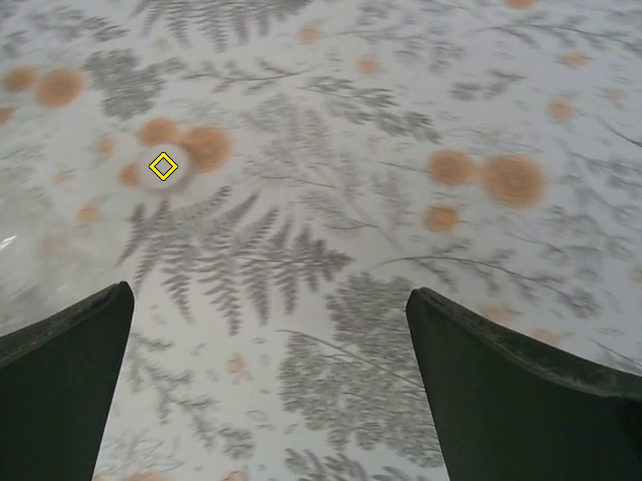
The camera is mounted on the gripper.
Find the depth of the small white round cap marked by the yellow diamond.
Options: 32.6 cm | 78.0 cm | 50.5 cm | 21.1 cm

32.6 cm

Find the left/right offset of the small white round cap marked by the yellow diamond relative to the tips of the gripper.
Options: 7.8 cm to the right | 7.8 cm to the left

7.8 cm to the left

